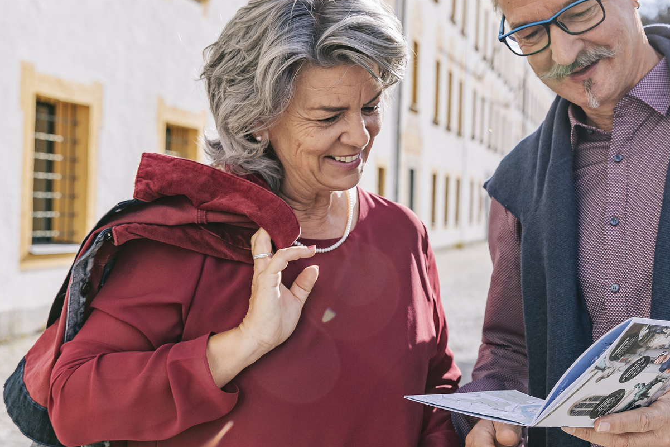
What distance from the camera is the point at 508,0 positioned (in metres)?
1.87

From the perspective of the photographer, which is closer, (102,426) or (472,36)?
(102,426)

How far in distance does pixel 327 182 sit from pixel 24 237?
26.9ft

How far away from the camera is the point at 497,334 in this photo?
214 cm

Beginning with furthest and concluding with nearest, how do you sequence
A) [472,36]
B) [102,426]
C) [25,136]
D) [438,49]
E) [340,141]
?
[472,36] → [438,49] → [25,136] → [340,141] → [102,426]

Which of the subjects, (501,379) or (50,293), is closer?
(501,379)

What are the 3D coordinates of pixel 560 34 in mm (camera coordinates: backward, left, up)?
(-1802, -432, 361)

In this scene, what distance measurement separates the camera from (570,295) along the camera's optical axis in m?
1.79

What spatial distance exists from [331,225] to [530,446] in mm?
630

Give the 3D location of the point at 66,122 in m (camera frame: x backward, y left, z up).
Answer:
(-10.43, 3.03, 1.13)

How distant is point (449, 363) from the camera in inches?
84.4

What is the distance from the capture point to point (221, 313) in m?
1.73

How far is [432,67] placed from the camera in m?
25.7

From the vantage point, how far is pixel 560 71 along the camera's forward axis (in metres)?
1.82

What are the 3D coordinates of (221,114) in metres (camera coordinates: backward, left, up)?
(-1.95, 0.24, 0.23)

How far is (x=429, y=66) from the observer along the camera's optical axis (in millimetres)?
25381

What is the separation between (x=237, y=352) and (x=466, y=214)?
31.6 metres

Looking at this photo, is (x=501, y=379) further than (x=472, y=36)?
No

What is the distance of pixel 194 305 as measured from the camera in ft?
5.67

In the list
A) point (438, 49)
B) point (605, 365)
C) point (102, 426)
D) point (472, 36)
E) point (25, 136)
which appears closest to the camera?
point (605, 365)

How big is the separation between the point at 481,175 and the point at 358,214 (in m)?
35.2

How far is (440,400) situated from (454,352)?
26.7 ft

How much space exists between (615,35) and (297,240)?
2.40 ft
